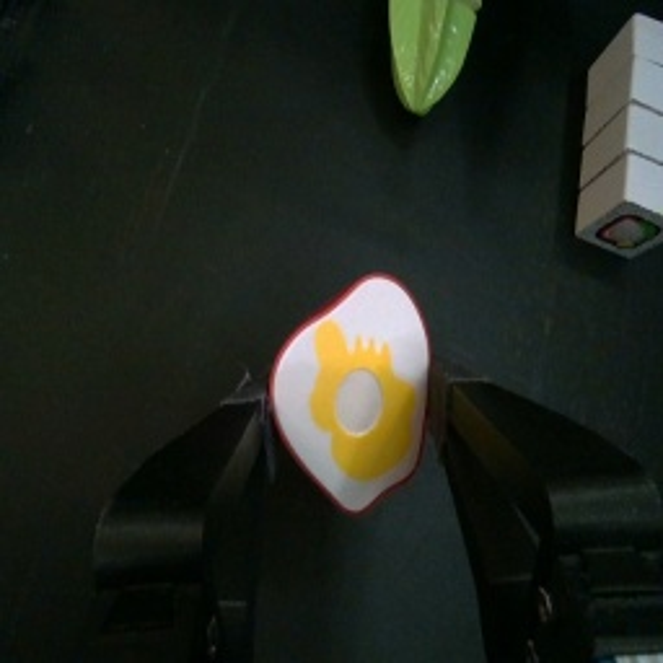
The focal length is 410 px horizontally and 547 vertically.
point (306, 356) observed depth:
12.1 cm
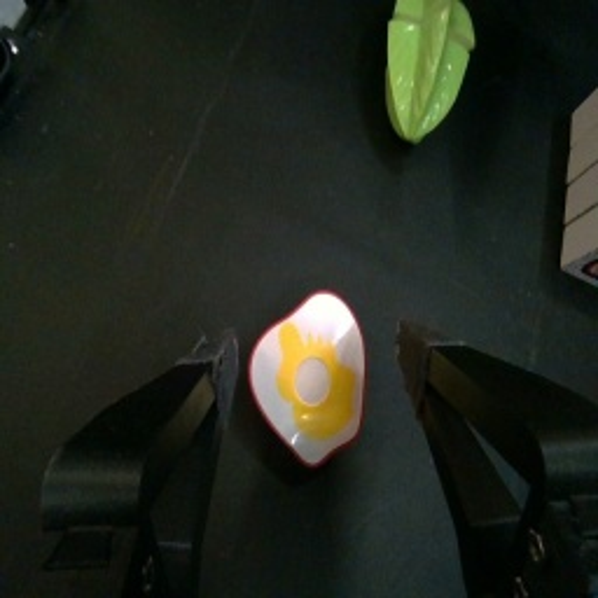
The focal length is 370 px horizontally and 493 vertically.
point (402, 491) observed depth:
17.8 cm
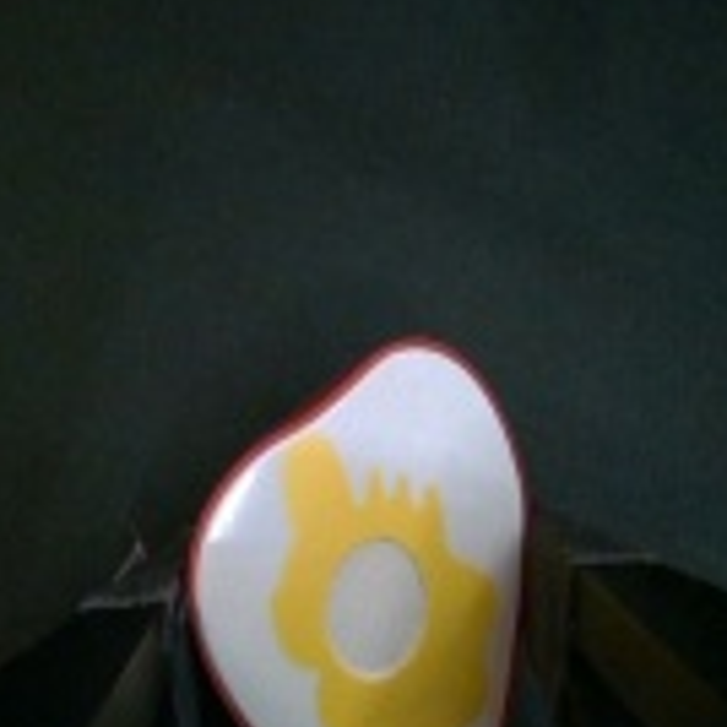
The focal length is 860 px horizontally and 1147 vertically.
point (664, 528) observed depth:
16.4 cm
